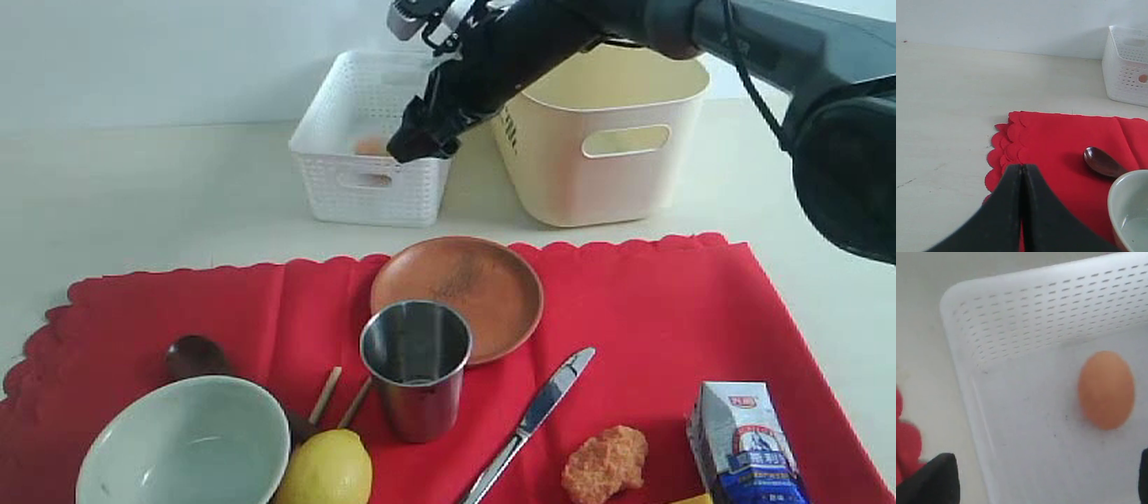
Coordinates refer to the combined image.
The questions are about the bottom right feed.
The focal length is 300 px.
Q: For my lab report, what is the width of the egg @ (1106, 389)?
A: The egg @ (1106, 389): about 41 millimetres.
